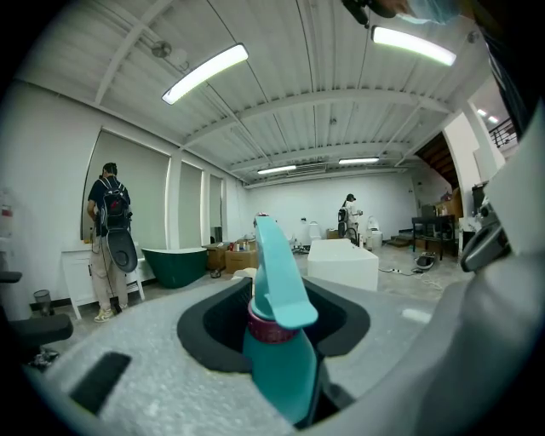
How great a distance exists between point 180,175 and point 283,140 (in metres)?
2.574

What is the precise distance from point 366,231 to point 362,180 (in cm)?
180.8

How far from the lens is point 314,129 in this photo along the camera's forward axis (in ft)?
8.016

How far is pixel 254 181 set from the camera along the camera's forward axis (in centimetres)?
512.7

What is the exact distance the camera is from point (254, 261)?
247.2 cm

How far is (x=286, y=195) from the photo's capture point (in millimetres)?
4783

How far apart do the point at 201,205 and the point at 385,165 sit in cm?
609.3

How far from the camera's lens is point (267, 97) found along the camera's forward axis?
1.624 m

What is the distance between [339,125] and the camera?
7.345 feet

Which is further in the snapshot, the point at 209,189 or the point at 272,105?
the point at 209,189

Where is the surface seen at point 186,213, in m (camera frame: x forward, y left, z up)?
(2.666, 2.011, 0.057)

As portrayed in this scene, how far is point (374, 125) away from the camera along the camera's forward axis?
204.9 centimetres

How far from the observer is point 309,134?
2.639 metres

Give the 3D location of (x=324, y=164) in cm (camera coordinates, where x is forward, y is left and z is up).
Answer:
(384.8, -165.4, 165.2)

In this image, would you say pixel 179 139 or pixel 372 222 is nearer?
pixel 179 139

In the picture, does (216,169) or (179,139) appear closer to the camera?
(179,139)

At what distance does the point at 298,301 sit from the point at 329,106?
2.802 meters
